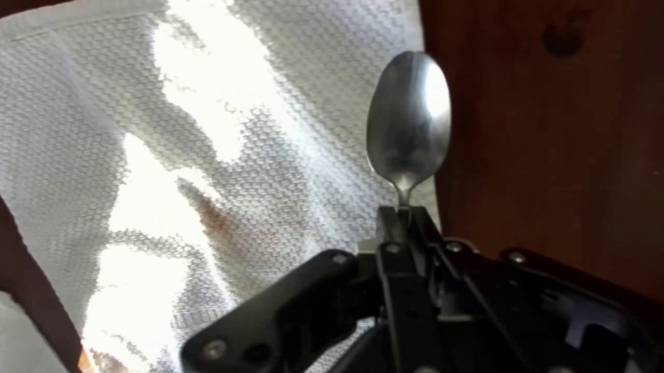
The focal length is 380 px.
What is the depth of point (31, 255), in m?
0.288
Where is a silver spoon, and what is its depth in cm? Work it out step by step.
Position in the image: (409, 120)
Opposite edges: (404, 208), (413, 52)
Size in the image = sqrt((413 - 404)^2 + (208 - 52)^2) = 156 px
Actual size: about 6.3 cm
Distance from the camera = focal length * actual size / size in the image = 380 * 6.3 / 156 = 15.3 cm
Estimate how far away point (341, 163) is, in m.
0.217
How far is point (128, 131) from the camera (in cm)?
22.9
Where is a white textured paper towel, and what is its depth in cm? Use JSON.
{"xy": [188, 177], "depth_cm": 23.8}
